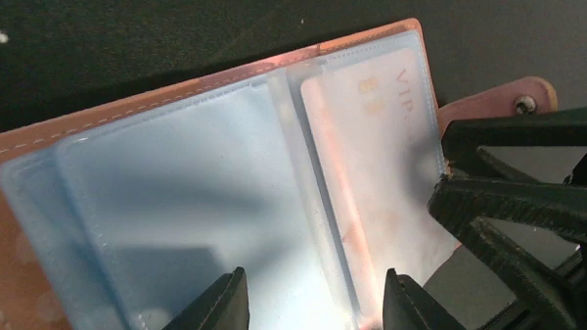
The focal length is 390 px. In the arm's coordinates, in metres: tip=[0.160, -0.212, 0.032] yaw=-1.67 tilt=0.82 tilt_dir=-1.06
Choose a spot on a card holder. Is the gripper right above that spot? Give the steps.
Card holder: at (201, 186)
Going straight down, the gripper lands at: (277, 277)
Offset right in the image ≈ -0.023 m
Offset up in the image ≈ 0.027 m
Image right, in the arm's axes = (cos(yaw), sin(yaw)) = (cos(-1.67), sin(-1.67)) = (-0.099, -0.995)
Image up, in the arm's axes = (-sin(yaw), cos(yaw)) = (0.995, -0.099)
Move = offset right × image right + offset up × image up = -0.023 × (-0.099, -0.995) + 0.027 × (0.995, -0.099) = (0.029, 0.020) m
New position = tip + move = (0.160, -0.212) + (0.029, 0.020) = (0.189, -0.192) m
Length of the move = √(0.029² + 0.020²) = 0.035 m
Lined up (within 0.02 m)? 0.035 ≥ 0.02, so no
